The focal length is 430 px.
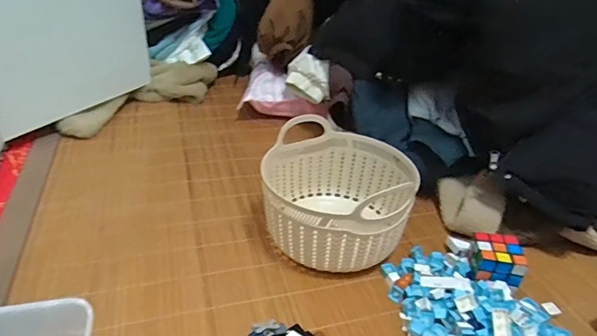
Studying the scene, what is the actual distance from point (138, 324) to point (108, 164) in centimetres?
38.8

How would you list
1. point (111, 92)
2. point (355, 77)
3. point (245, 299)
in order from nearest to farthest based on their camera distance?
point (245, 299)
point (355, 77)
point (111, 92)

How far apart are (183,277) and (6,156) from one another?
478mm

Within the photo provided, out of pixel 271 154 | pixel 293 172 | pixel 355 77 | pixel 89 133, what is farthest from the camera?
pixel 89 133

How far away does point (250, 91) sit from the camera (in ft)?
3.22

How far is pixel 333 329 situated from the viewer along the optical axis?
0.54 meters

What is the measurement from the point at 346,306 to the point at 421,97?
382 millimetres

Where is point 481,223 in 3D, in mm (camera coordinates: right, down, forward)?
(293, 89, 687)

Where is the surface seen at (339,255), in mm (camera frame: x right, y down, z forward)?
(55, 117, 576)

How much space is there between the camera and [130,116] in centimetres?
98.7

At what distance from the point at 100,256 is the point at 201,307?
0.578 ft

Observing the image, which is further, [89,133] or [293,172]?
[89,133]

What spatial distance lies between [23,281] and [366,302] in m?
0.45

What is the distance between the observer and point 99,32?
0.97 m

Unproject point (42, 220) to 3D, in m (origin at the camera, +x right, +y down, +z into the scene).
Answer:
(-0.400, 0.082, 0.673)

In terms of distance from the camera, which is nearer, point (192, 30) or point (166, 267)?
point (166, 267)

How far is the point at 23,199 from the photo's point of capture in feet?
2.34

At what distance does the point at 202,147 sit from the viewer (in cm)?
89.5

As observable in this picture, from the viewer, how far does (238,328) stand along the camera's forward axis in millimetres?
534

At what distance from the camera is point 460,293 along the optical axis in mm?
565

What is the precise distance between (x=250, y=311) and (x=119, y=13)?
2.482 feet

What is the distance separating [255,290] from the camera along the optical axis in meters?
0.58

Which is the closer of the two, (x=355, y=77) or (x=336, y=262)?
(x=336, y=262)
